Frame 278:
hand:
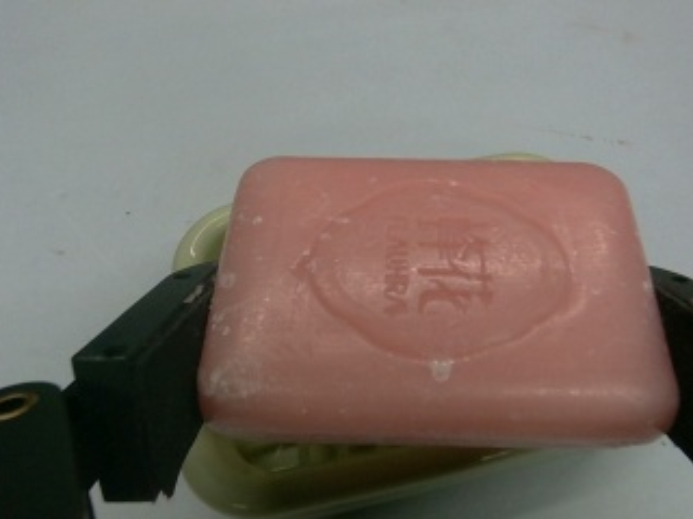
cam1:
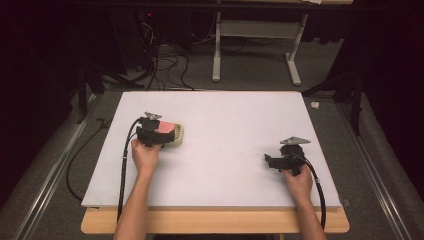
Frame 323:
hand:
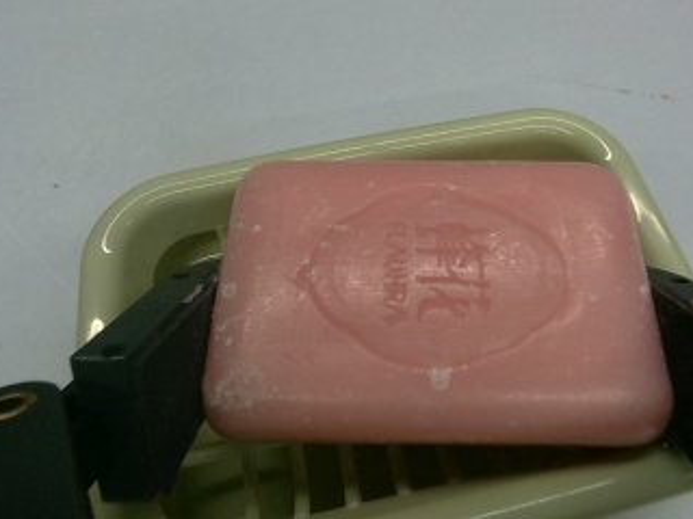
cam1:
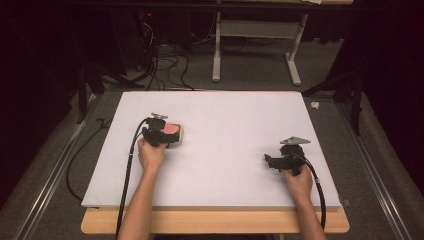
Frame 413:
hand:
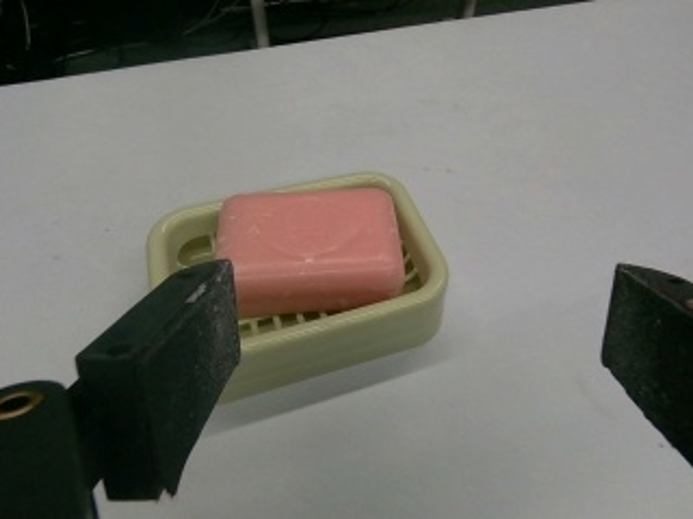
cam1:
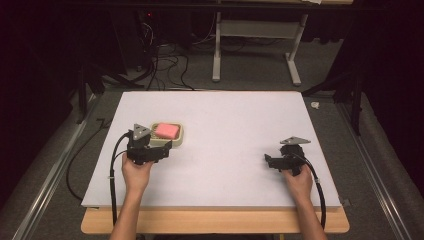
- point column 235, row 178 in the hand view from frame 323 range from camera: 0.107 m
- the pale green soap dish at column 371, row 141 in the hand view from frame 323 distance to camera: 0.108 m
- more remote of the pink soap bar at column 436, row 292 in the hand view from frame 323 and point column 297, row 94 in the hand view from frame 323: Point column 297, row 94 in the hand view from frame 323
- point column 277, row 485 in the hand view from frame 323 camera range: 0.090 m
